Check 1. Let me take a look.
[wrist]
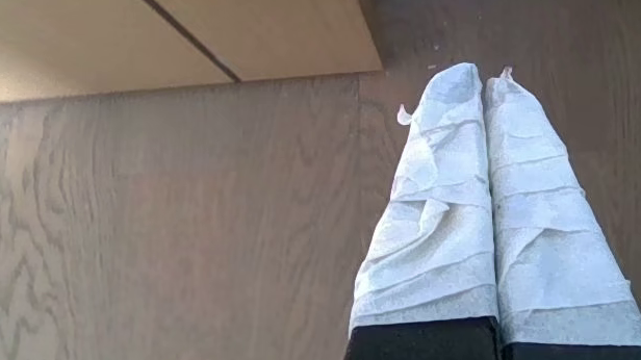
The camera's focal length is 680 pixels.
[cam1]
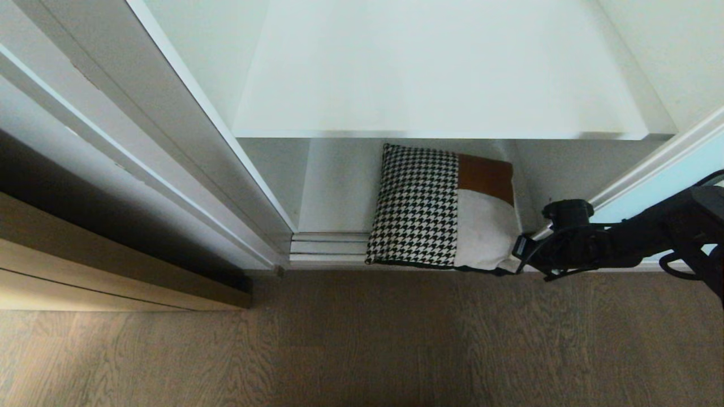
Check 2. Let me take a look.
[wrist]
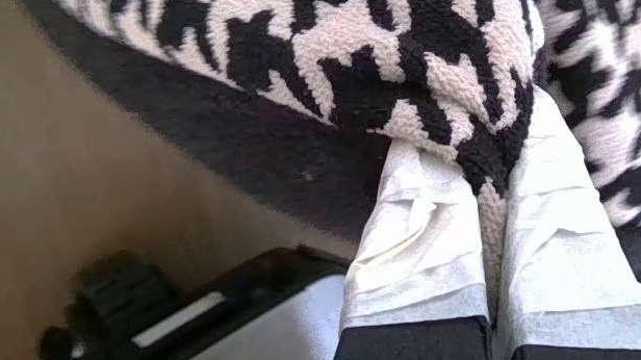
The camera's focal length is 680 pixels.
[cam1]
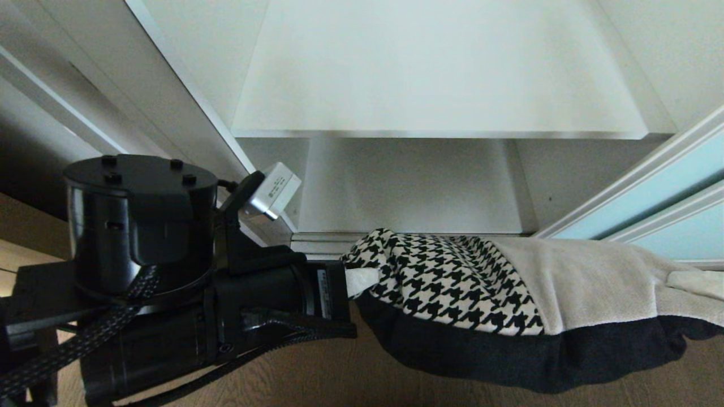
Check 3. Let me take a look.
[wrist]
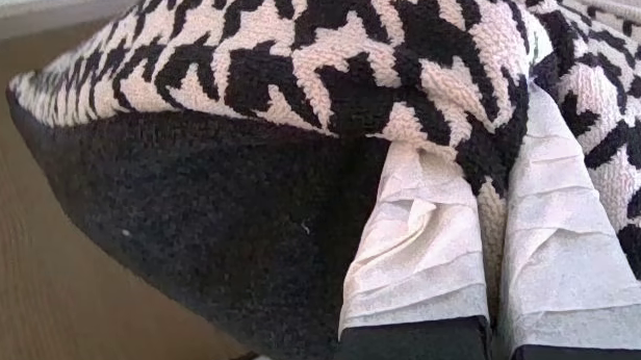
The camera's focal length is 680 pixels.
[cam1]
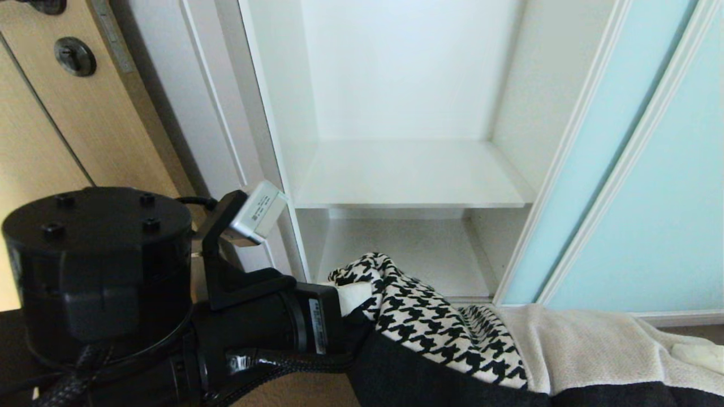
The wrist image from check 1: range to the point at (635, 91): 660 mm
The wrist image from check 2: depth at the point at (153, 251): 737 mm
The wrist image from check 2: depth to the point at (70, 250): 685 mm
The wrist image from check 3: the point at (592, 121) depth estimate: 132 mm
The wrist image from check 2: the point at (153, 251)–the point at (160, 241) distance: 12 mm
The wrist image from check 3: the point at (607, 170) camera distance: 131 mm
